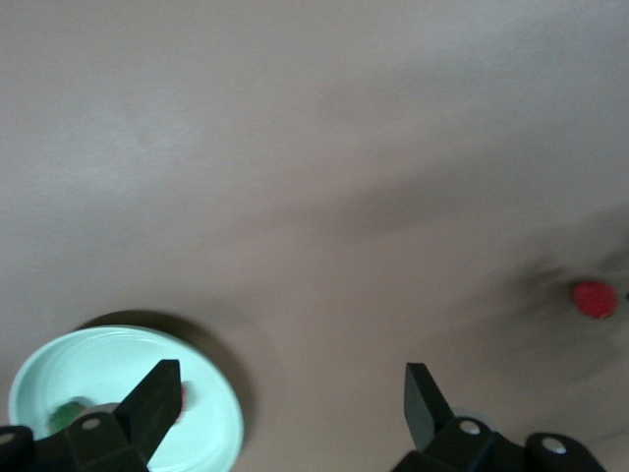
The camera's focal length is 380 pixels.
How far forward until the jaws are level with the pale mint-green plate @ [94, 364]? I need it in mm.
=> 167 millimetres
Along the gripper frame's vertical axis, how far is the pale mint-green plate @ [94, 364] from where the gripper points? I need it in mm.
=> down by 63 millimetres
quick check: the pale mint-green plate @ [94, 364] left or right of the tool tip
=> left
